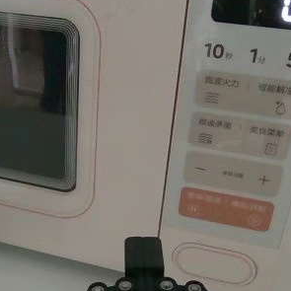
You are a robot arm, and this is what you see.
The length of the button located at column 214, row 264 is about 57 mm.
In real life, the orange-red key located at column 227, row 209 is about 59 mm long.
